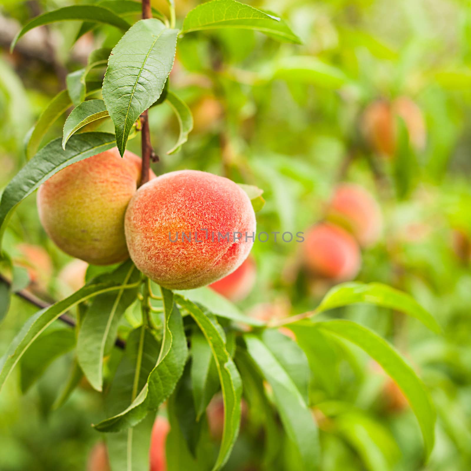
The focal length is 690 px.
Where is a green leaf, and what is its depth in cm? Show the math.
Position in the image: (159, 374)
Endpoints: (124, 429), (180, 314)
Span in the image = √((180 - 124)² + (429 - 314)²) = 128 px
Physical span ≈ 6.8 cm
Depth = focal length × physical span / span in the image = 690 × 6.8 / 128 = 36.7 cm
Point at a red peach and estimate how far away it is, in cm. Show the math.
Position in the image: (190, 220)
Endpoints: (126, 240), (254, 216)
Span in the image = √((254 - 126)² + (240 - 216)²) = 130 px
Physical span ≈ 7.0 cm
Depth = focal length × physical span / span in the image = 690 × 7.0 / 130 = 37.2 cm
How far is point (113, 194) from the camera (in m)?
0.394
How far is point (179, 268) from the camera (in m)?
0.372
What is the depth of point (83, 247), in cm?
40.0
